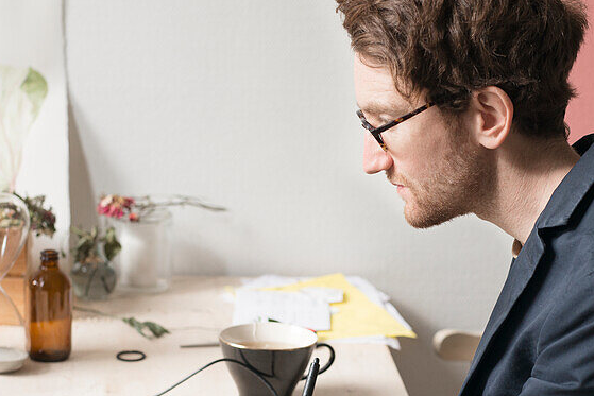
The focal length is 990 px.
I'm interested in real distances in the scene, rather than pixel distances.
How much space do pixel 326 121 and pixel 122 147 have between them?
43 cm

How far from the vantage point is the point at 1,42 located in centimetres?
207

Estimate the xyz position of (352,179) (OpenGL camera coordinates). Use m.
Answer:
(0.12, 0.04, -2.16)

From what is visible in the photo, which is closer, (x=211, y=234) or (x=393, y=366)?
(x=393, y=366)

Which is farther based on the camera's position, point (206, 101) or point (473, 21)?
point (206, 101)

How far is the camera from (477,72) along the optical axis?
1106mm

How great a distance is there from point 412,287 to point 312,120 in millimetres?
435

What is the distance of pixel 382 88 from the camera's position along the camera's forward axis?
1141 mm

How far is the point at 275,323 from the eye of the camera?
150 centimetres

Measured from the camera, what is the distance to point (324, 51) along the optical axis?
212 cm

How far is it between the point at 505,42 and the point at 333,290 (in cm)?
99

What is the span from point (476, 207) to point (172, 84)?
1076 mm

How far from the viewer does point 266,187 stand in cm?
215

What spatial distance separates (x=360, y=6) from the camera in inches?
45.8

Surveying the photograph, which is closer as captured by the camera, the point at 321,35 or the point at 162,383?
the point at 162,383

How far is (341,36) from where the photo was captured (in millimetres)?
2114

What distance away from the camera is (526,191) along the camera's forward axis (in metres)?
1.15

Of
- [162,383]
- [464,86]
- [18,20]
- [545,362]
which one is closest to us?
[545,362]

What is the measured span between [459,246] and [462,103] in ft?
3.69

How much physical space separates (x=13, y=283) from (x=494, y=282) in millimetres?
1043

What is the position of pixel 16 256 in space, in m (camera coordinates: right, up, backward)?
(-0.43, -0.09, -1.58)

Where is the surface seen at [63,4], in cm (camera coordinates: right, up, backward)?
(-47, 39, -209)

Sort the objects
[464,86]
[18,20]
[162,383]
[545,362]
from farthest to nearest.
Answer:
[18,20] > [162,383] > [464,86] > [545,362]
